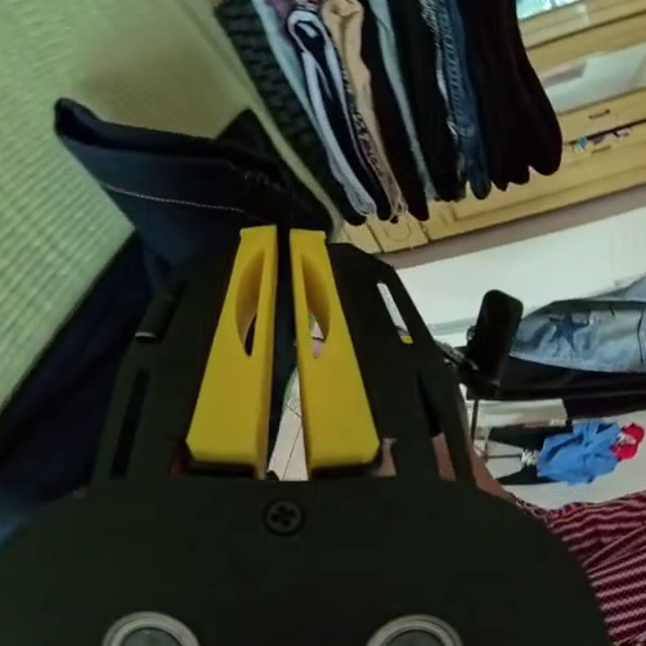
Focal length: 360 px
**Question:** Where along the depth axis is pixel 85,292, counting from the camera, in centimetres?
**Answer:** 23.3

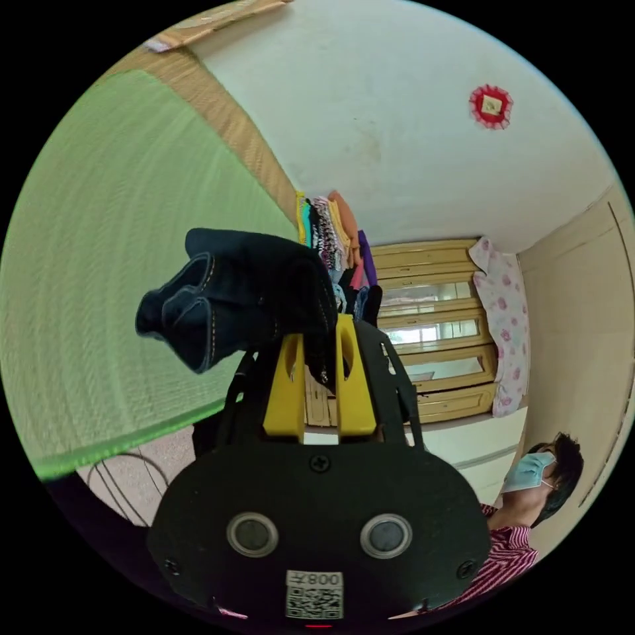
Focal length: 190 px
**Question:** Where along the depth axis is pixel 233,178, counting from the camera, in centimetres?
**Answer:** 38.1

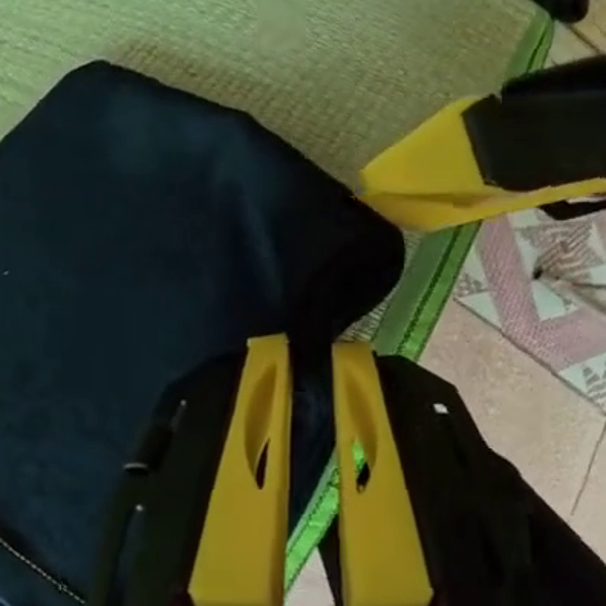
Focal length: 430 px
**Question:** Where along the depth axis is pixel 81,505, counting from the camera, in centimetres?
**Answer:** 16.2

